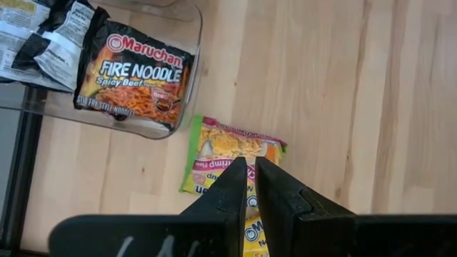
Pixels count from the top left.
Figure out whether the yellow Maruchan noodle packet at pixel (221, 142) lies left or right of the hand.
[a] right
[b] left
b
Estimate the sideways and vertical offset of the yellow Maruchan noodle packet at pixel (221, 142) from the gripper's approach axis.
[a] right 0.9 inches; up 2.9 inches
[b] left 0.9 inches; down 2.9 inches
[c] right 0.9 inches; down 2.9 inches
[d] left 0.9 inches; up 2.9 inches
b
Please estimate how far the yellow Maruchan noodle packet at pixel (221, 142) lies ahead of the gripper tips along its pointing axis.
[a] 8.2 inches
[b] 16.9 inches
a
